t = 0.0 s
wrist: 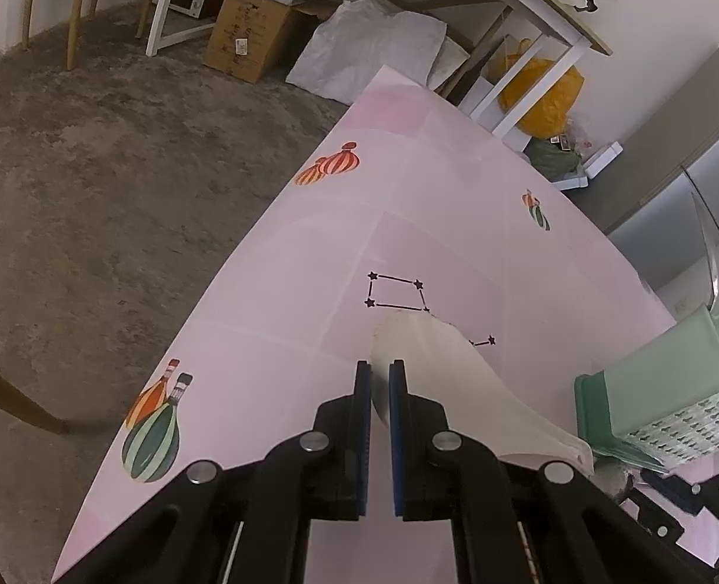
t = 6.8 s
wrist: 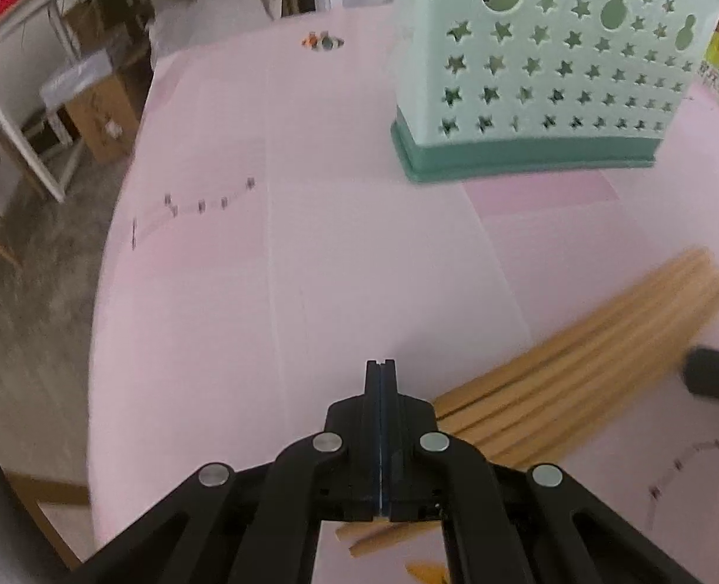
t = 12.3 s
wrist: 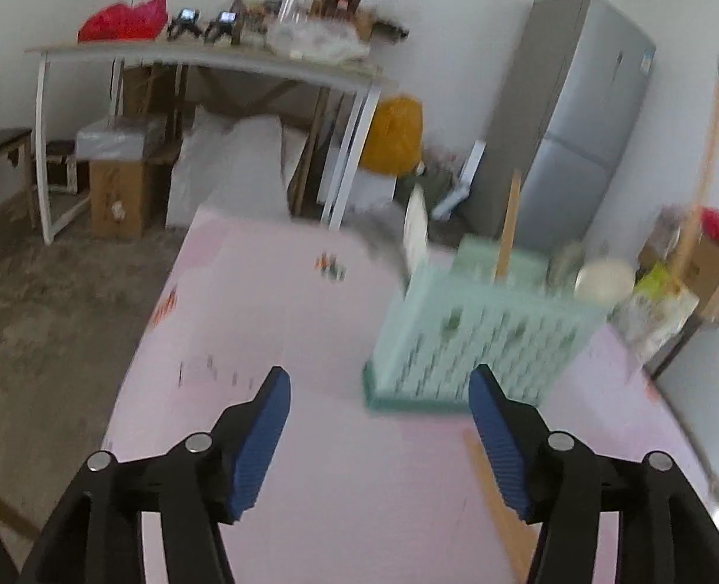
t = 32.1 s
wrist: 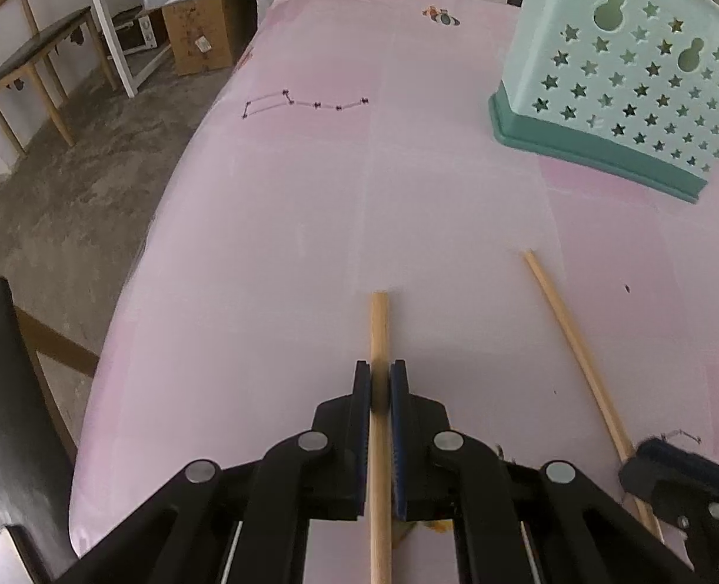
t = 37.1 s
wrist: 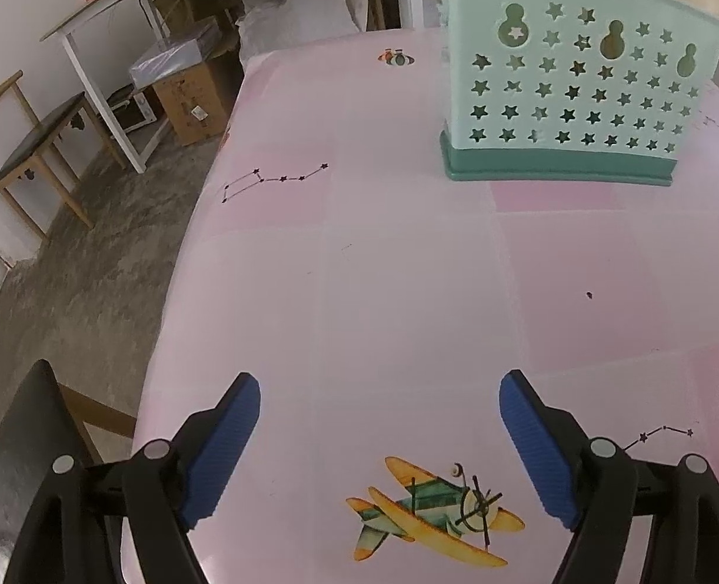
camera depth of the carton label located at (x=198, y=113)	109 cm
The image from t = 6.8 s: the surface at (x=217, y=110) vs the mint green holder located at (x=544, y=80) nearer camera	The mint green holder located at (x=544, y=80)
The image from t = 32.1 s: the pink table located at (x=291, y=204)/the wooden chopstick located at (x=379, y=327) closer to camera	The wooden chopstick
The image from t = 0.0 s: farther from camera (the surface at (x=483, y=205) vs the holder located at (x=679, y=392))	The surface at (x=483, y=205)
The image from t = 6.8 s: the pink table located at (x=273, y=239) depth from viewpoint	16 cm
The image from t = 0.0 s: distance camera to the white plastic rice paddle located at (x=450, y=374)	14 cm
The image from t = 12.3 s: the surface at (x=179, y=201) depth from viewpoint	122 cm
